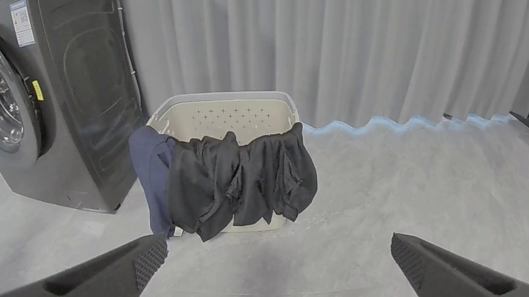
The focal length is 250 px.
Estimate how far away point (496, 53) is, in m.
1.007
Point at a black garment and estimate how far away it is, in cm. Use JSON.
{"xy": [220, 182], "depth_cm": 51.8}
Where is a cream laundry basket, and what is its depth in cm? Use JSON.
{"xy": [255, 114], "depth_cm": 77.1}
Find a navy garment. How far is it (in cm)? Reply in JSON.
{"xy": [151, 149], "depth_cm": 49.8}
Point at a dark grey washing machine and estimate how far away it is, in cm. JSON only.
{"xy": [63, 4], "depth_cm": 49.3}
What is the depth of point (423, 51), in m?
0.981
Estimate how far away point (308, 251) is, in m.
0.638
